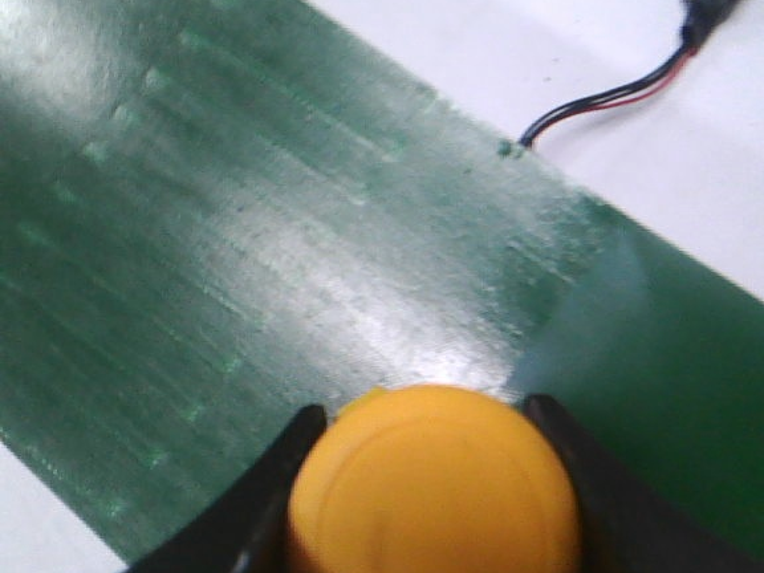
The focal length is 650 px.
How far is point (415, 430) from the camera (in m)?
0.087
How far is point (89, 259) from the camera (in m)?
0.183
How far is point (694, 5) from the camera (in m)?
0.251
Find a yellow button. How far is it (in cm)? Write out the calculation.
Position in the image: (434, 500)
Opposite edges: (292, 496), (573, 496)
Size in the image = 573 - 292 = 281 px
True size ≈ 3.7 cm
Depth = focal length · true size / size in the image = 650 · 3.7 / 281 = 8.6 cm
